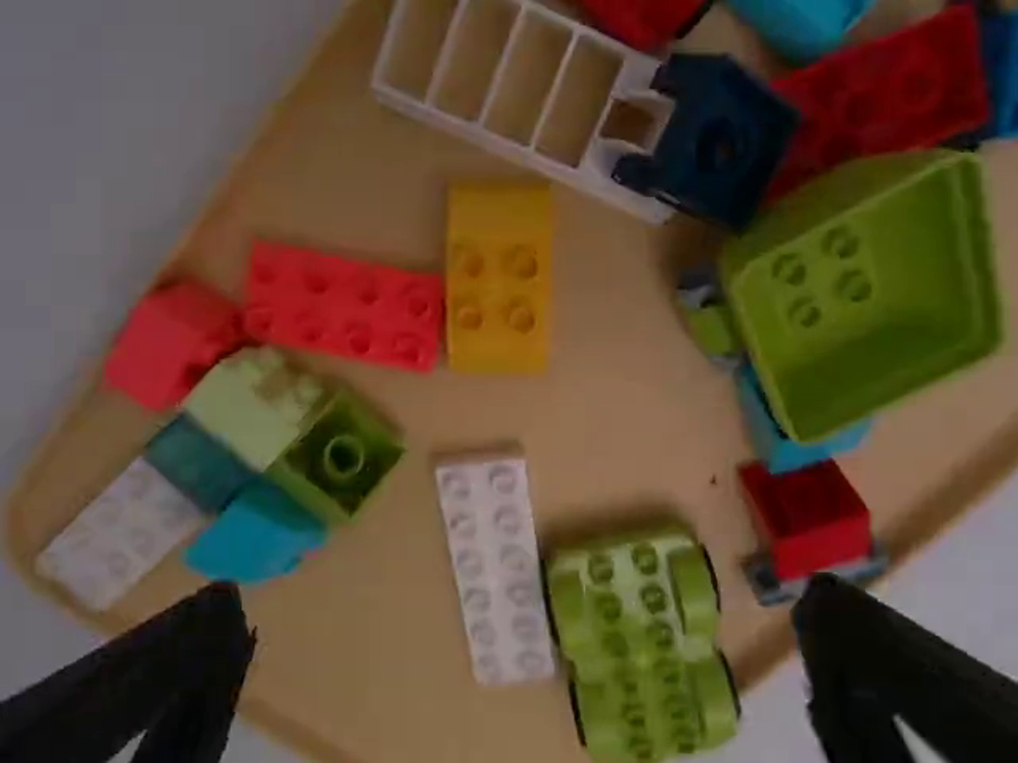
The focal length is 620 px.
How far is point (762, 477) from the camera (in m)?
0.221
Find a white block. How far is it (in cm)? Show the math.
Pixel: (495, 571)
Opposite edges: (455, 577), (538, 564)
Size in pixels = sqrt((538 - 455)^2 + (577 - 564)^2) = 84 px
Real size ≈ 3.2 cm
Depth = focal length * real size / size in pixels = 620 * 3.2 / 84 = 23.6 cm
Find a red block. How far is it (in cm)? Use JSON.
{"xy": [345, 304], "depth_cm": 20.0}
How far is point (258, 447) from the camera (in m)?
0.194
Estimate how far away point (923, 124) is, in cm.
17.3
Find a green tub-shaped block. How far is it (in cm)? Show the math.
Pixel: (859, 294)
Opposite edges: (817, 178), (925, 386)
Size in pixels = sqrt((925 - 817)^2 + (386 - 178)^2) = 234 px
Real size ≈ 6.8 cm
Depth = focal length * real size / size in pixels = 620 * 6.8 / 234 = 18.0 cm
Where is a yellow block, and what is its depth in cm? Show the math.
Pixel: (498, 278)
Opposite edges: (495, 372), (499, 180)
Size in pixels = sqrt((499 - 495)^2 + (372 - 180)^2) = 192 px
Real size ≈ 6.0 cm
Depth = focal length * real size / size in pixels = 620 * 6.0 / 192 = 19.4 cm
